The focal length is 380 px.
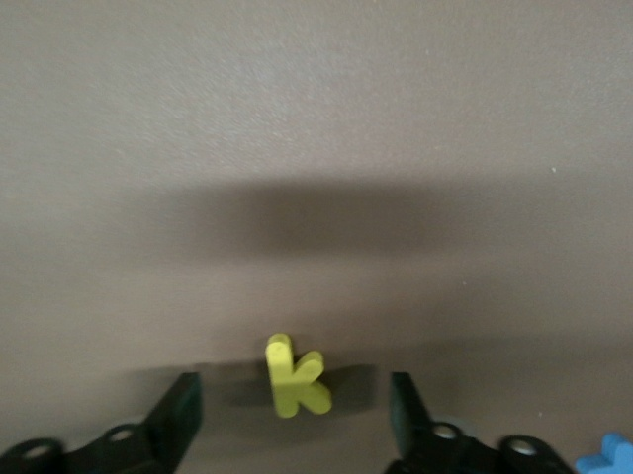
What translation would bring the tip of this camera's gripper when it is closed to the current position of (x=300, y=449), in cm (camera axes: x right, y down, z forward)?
(0.2, 2.9, 0.2)

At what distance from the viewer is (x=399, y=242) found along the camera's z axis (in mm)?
150

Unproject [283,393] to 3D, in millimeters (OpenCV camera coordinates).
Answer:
(-14, 61, 153)

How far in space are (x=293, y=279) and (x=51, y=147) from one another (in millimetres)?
101

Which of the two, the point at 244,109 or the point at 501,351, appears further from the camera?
the point at 501,351

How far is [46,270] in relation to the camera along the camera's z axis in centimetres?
14.7

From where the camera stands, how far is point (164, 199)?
0.144 m

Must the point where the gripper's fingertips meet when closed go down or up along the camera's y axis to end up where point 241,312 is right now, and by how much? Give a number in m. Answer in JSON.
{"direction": "up", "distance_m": 0.034}

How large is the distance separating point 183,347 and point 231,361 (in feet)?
0.067

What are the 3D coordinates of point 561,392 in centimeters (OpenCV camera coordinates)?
(10.5, 6.6, 16.5)

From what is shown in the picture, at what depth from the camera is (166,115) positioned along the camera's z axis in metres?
0.138

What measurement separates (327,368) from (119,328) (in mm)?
86

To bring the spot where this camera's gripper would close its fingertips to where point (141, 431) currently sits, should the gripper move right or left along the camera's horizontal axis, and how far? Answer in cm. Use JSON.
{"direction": "left", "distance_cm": 4.2}

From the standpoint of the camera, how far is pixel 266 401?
0.530 feet

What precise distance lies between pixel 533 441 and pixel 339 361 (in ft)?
0.251

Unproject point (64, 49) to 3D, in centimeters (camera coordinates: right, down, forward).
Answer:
(-8.9, -6.7, 13.3)

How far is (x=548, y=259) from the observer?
0.503ft

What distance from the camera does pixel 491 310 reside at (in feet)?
0.514

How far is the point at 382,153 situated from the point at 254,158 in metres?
0.048

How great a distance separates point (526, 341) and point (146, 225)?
0.161 meters

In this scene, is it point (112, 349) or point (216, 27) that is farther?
point (112, 349)

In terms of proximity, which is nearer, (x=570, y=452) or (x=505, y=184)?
(x=505, y=184)

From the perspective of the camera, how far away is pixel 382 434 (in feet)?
0.545

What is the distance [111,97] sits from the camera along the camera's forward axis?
136 millimetres

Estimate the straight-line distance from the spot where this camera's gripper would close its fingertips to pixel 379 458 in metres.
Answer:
0.050
